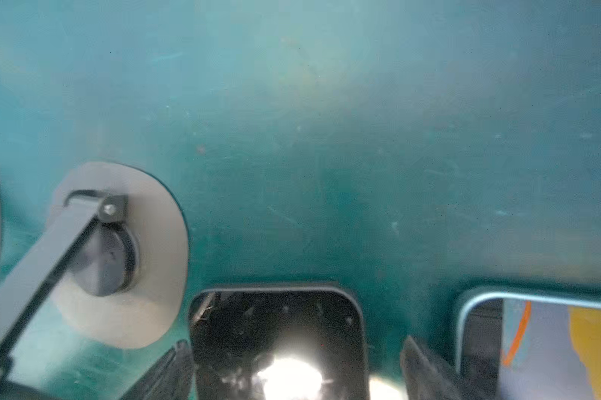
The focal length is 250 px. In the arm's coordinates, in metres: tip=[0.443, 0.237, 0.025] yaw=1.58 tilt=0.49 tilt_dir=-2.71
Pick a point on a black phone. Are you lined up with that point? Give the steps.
Black phone: at (277, 371)
Spot straight below the gripper: (292, 344)
Offset right in the picture: about -0.005 m
Offset up in the picture: about -0.011 m
Picture right, in the arm's axes = (cos(yaw), sin(yaw)) = (cos(1.58), sin(1.58)) = (-0.009, 1.000)
Picture up, in the arm's axes = (-sin(yaw), cos(yaw)) = (-1.000, -0.009)
Move = offset right * picture right + offset up * picture up = -0.005 * (-0.009, 1.000) + (-0.011) * (-1.000, -0.009) = (0.011, -0.005) m
New position = tip + move = (0.443, 0.237) + (0.011, -0.005) = (0.454, 0.232) m
Length of the move = sqrt(0.011^2 + (-0.005)^2) = 0.012 m
Lined up (within 0.02 m)? 0.012 < 0.02, so yes
